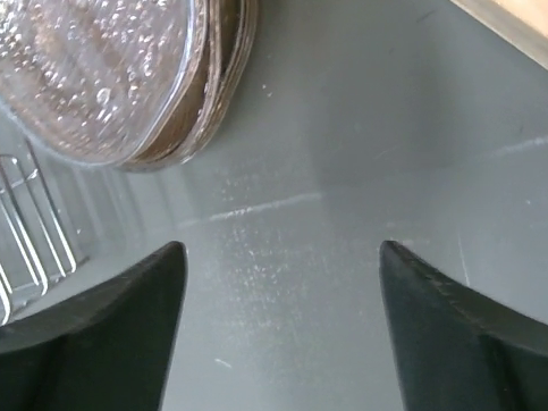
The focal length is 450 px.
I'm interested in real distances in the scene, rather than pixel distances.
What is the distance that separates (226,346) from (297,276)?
0.071 m

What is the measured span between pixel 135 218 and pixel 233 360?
0.106m

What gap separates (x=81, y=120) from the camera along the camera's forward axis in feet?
0.751

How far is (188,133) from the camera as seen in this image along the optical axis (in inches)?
7.99

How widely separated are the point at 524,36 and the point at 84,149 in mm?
202

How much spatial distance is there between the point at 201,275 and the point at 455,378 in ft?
0.669

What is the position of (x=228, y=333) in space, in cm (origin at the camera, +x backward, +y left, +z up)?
(-27.2, 2.7, -7.7)

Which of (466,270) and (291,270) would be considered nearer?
(466,270)

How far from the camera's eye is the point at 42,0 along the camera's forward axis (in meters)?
0.209

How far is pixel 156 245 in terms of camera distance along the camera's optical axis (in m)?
0.281

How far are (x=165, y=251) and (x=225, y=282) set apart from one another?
0.138 m

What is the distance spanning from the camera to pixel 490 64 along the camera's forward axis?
183 millimetres

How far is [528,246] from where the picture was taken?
19.2cm

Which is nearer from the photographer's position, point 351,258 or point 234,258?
point 351,258

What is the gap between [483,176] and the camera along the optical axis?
0.194 metres

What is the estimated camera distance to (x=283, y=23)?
0.217 m

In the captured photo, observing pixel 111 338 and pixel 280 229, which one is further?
pixel 280 229

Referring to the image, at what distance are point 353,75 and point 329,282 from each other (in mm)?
107

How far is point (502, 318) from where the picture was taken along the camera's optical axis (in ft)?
0.276

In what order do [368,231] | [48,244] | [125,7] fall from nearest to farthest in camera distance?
[125,7], [368,231], [48,244]

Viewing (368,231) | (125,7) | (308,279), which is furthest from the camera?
(308,279)

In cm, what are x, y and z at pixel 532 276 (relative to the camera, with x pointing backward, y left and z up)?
(-19.4, -11.6, -3.2)

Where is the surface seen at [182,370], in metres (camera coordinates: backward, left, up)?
(-0.295, 0.060, -0.107)
